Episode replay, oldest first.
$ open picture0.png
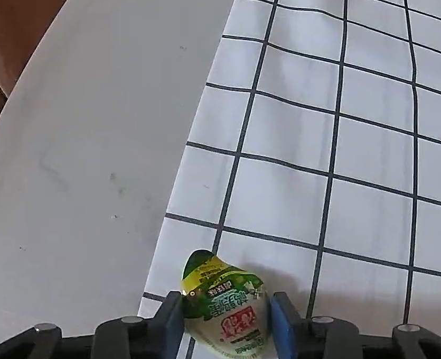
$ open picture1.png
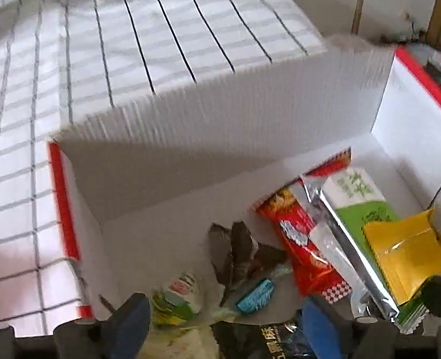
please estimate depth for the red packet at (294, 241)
approx. 28.3 cm
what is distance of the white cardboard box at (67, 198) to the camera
approx. 22.4 cm
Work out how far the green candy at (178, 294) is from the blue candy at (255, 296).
approx. 5.5 cm
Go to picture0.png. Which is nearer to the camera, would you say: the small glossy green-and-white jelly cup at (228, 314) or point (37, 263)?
the small glossy green-and-white jelly cup at (228, 314)
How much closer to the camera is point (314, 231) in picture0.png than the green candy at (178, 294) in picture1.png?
9.0 cm
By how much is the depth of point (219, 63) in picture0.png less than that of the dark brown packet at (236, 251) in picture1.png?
4.3 cm
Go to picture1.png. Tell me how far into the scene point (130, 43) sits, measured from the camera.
approx. 49.0 cm
